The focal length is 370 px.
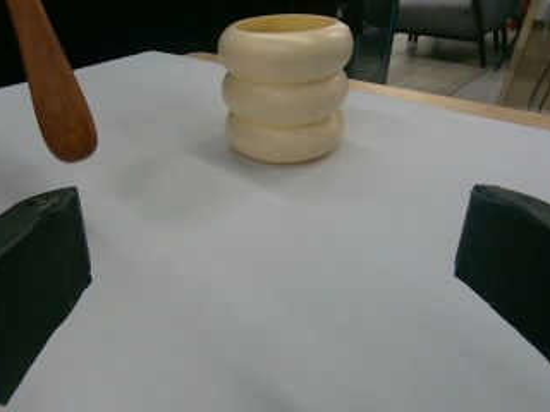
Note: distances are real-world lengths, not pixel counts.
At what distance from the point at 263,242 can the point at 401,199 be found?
0.104 metres

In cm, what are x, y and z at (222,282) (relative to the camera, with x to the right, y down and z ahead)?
(-2.9, 4.2, 20.1)

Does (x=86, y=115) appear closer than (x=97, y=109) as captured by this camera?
Yes

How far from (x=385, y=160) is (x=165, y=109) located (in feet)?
0.821

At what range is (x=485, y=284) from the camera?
0.089m

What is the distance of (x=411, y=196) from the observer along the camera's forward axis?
0.882 feet

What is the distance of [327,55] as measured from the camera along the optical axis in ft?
0.859

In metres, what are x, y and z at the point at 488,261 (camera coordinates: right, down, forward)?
(0.048, 0.013, 0.088)

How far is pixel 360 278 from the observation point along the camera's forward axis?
0.668 feet

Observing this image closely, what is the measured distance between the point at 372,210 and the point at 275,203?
6.5 cm

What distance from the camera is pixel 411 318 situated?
183 millimetres

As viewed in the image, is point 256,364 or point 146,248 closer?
point 256,364

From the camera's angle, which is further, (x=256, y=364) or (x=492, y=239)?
(x=256, y=364)

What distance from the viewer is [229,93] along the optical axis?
29.0 centimetres

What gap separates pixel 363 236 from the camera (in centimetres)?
23.3

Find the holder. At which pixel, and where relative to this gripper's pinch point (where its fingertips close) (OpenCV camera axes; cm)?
[286, 84], offset (0.8, -9.3, 15.6)

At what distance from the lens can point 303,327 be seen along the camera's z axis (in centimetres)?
17.9

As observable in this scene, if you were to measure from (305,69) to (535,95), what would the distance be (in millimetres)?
1387
